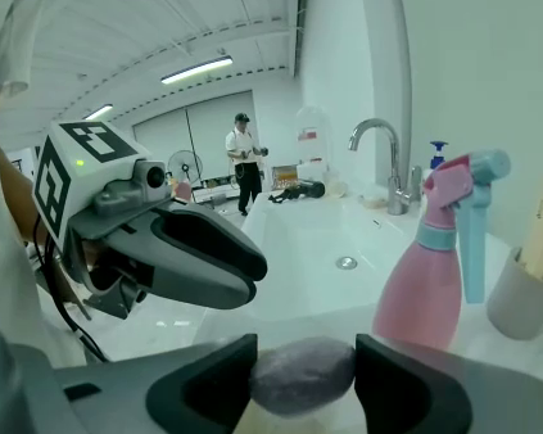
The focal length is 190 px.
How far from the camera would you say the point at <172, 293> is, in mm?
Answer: Approximately 117mm.
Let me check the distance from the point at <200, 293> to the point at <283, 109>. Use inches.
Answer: It's about 192.3in.
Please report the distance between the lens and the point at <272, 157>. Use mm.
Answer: 4724mm or so.
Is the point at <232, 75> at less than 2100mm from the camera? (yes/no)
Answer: no
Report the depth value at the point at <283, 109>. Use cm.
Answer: It's about 427.9cm away.
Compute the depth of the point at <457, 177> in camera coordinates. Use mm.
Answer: I'd estimate 75mm.
